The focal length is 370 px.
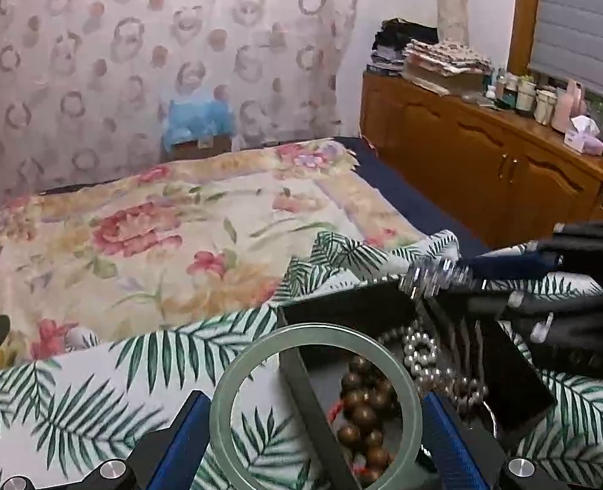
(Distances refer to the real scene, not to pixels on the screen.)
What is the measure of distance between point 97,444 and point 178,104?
73.97 inches

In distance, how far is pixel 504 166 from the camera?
4.187 ft

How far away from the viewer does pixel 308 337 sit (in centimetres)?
12.9

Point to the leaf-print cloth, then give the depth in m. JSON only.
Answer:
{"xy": [80, 433], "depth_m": 0.192}

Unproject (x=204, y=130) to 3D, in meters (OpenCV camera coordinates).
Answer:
(-0.494, -0.598, 1.785)

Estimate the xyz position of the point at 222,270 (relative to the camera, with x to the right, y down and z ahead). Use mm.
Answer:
(-170, 53, 785)

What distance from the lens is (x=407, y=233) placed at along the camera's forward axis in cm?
94.0

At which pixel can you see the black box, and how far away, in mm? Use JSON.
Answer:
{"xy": [522, 372], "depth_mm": 184}

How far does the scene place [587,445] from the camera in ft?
0.588

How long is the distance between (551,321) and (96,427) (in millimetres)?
269

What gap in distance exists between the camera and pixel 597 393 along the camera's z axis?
0.216m

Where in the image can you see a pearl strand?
[422, 358]

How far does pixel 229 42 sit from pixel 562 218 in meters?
1.716

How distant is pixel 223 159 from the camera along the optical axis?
50.60 inches

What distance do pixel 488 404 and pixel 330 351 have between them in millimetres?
119

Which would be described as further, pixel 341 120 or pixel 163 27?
pixel 341 120

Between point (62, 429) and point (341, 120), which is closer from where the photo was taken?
point (62, 429)

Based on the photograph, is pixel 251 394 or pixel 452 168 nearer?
pixel 251 394

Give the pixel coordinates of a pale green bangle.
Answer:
[314,424]

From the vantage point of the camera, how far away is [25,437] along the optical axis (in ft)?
0.592

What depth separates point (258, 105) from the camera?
75.37 inches
